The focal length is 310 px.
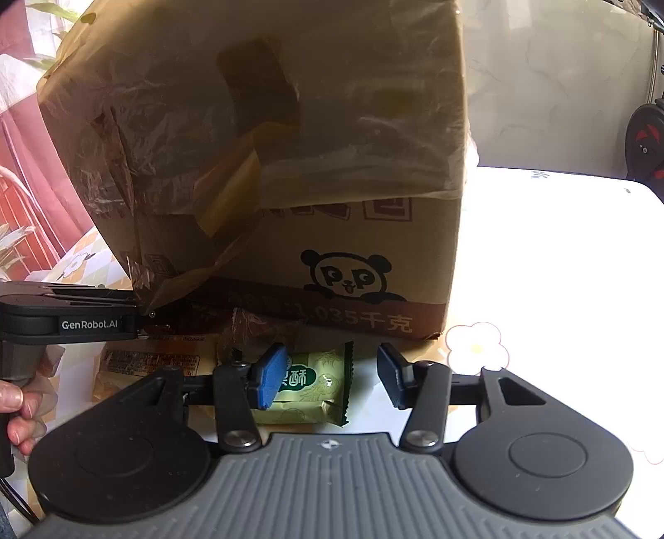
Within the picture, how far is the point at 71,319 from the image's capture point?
4.56 inches

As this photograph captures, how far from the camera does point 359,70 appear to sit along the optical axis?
8.5 centimetres

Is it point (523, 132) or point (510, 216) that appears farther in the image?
point (523, 132)

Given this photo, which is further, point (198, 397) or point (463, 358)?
point (463, 358)

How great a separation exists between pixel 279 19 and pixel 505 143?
1.499 m

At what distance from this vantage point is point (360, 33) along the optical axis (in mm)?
75

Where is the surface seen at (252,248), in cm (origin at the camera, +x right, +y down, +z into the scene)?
(-4.3, -1.4, 16.5)

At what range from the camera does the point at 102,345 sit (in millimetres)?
225

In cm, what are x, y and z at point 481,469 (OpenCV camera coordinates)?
(2.8, 3.7, 4.4)

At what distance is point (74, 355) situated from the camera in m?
0.220

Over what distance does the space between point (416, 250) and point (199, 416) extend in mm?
144

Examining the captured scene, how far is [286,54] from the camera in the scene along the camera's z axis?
8.5 cm

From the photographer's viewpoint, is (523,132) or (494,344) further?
(523,132)

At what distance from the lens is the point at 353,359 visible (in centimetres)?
17.9

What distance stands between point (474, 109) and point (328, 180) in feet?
4.526

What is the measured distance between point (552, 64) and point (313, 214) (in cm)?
150.9

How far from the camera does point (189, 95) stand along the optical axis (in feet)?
0.342
